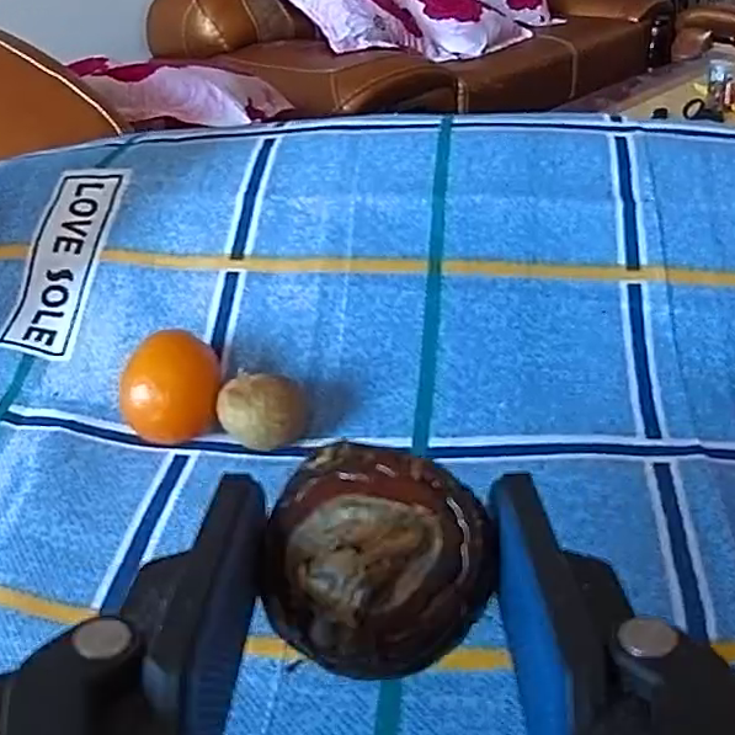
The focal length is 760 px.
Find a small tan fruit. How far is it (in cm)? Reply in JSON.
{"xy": [260, 410], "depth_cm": 24.2}
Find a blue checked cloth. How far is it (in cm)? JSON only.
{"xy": [518, 227], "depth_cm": 30.1}
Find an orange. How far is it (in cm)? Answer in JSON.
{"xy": [170, 385], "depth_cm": 24.4}
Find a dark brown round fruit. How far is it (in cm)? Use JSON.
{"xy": [379, 559], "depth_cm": 10.0}
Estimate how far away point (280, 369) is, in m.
0.28
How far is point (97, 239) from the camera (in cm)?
31.4
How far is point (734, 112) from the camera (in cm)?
159.1
